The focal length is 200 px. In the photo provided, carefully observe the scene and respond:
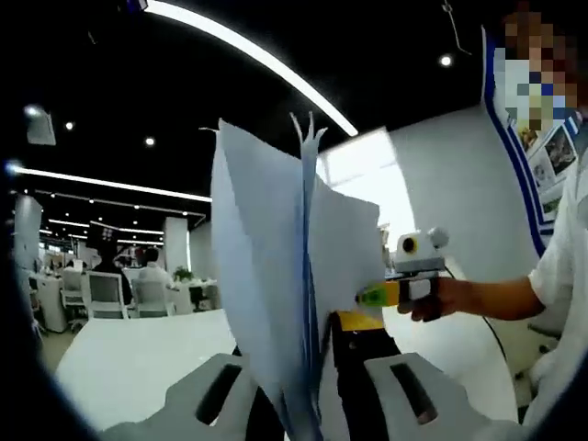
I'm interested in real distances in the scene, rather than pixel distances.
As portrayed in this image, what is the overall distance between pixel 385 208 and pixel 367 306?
2.478m

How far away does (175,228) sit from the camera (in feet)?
15.448

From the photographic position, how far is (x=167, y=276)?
70.78 inches

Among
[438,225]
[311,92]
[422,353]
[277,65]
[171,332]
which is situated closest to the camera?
[422,353]

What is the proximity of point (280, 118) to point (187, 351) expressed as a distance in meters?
3.023

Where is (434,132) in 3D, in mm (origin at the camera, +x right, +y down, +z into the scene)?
(1674, -1213, 2063)

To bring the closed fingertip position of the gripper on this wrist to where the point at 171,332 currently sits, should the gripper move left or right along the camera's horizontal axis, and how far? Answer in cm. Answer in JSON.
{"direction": "left", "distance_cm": 52.5}

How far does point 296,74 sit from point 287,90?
2.899ft

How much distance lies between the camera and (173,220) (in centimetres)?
470.4

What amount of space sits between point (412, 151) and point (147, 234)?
770.0 cm

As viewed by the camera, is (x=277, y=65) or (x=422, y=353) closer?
(x=422, y=353)

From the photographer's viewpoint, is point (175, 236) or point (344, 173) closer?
point (344, 173)

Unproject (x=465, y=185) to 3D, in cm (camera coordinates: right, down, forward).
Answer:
(189.1, -44.6, 180.3)

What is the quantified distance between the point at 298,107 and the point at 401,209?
6.675 feet

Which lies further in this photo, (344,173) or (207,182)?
(207,182)

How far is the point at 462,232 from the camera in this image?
1.805m

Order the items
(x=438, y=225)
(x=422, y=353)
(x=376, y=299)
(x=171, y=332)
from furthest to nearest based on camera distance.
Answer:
(x=438, y=225)
(x=171, y=332)
(x=422, y=353)
(x=376, y=299)

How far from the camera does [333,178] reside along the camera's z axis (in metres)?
3.037

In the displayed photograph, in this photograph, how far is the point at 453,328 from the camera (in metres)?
0.321

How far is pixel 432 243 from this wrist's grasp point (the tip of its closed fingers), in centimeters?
22.0

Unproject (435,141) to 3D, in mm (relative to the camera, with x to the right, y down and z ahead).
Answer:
(1666, -1079, 2049)

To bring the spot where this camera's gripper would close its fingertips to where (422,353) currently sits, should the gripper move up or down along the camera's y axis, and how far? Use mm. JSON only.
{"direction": "down", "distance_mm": 217}

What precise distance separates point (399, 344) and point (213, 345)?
0.508 meters

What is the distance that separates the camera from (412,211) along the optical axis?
2.238m

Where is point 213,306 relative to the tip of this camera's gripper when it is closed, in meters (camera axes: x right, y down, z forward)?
(-2.057, 1.731, 3.274)

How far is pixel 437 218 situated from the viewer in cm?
202.7

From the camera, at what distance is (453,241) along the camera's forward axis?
1.876 metres
